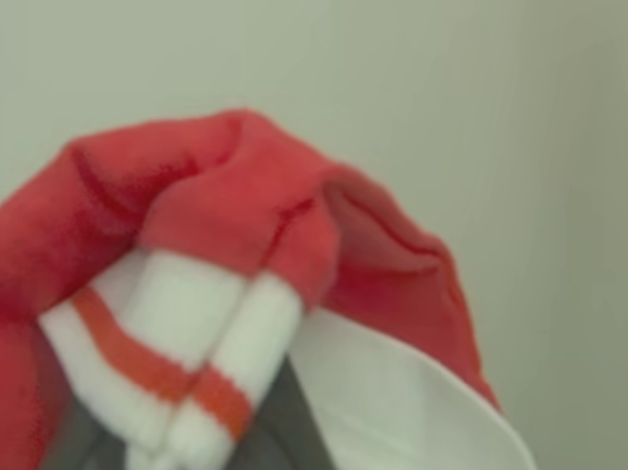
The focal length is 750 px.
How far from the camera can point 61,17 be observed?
497 mm

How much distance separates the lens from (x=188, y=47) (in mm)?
563

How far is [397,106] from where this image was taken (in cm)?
69.9

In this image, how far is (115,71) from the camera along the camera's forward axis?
1.735 feet

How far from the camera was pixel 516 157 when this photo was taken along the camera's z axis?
804 mm

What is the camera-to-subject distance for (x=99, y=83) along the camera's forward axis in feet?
1.714

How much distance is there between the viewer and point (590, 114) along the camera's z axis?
857 mm
